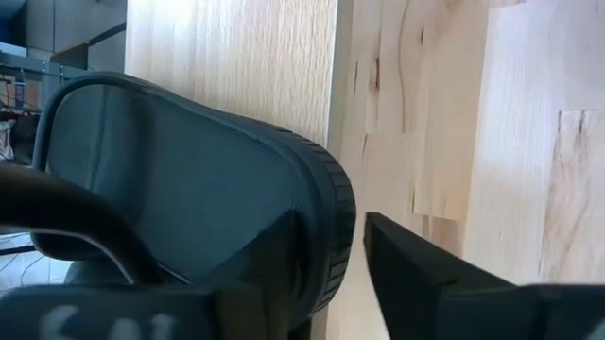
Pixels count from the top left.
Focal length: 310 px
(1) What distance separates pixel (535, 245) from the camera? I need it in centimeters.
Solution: 19.4 centimeters
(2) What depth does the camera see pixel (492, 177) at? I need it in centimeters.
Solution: 20.9 centimeters
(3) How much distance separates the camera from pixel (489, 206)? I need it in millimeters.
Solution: 210 millimeters
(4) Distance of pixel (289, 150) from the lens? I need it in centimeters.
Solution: 10.8 centimeters
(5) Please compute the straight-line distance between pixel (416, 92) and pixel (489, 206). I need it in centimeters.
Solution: 10.0 centimeters
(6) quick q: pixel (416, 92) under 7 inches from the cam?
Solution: no
